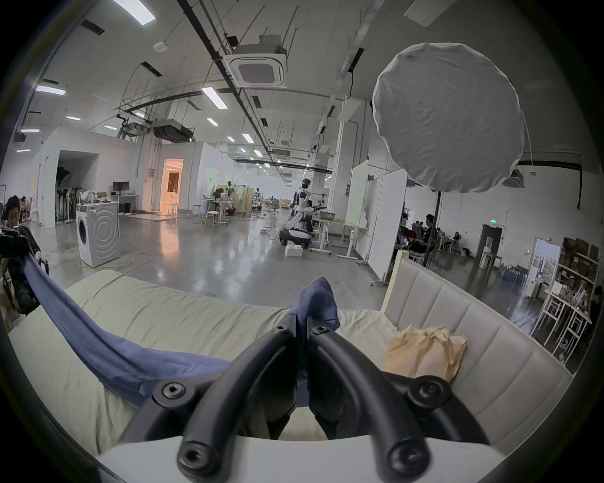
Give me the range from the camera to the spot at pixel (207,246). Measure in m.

The camera is 3.22 m from the spot at pixel (207,246).

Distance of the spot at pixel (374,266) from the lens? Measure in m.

About 2.93 m from the camera.

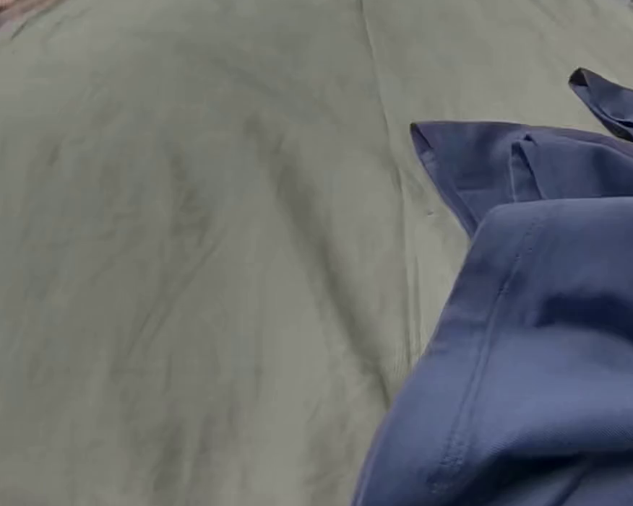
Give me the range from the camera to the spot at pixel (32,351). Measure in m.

The camera is 0.13 m from the spot at pixel (32,351).

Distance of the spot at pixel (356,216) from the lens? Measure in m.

About 0.16 m from the camera.

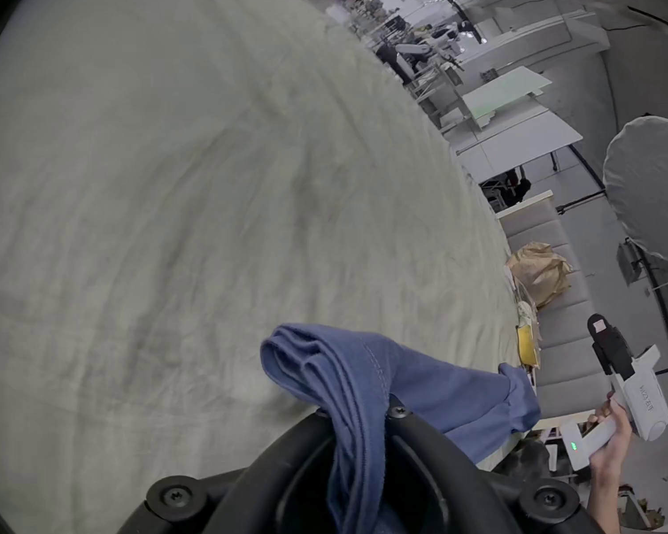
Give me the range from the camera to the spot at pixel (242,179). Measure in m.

The camera is 0.16 m from the spot at pixel (242,179).

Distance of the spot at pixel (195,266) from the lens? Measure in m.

About 0.13 m from the camera.

